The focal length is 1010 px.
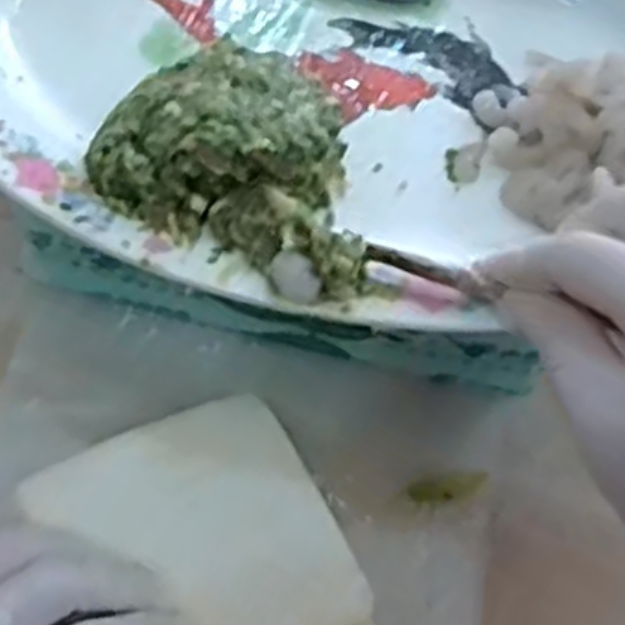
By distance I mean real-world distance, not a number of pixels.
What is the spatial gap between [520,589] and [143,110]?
241 millimetres

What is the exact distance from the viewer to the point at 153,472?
384mm

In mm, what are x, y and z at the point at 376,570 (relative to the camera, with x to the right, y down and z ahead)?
(25, 101, 405)

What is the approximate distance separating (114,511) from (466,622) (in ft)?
0.466

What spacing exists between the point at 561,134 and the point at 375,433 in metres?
0.142

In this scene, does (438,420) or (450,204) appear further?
(438,420)

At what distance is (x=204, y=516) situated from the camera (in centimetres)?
38.1

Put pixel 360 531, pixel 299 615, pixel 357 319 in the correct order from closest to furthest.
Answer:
pixel 357 319 < pixel 299 615 < pixel 360 531

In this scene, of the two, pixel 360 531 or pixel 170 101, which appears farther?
pixel 360 531

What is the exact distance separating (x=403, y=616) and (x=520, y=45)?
0.234m

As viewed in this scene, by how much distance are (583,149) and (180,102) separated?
15.3 cm

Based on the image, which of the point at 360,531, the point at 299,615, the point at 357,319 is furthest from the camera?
the point at 360,531

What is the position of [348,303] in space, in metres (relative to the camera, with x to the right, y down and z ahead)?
(0.011, -0.003, 0.327)

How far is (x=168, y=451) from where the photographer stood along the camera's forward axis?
1.274 feet

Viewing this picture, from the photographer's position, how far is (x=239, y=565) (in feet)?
1.231

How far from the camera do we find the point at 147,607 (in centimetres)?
34.0

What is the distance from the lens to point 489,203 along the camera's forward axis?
380 millimetres

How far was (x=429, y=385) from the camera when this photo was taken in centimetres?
42.9

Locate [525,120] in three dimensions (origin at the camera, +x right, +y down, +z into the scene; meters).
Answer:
(0.081, -0.073, 0.387)

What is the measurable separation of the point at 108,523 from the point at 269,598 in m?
0.065

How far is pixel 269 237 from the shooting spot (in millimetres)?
330

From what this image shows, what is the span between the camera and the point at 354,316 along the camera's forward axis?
12.87 inches

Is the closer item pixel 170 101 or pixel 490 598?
pixel 170 101
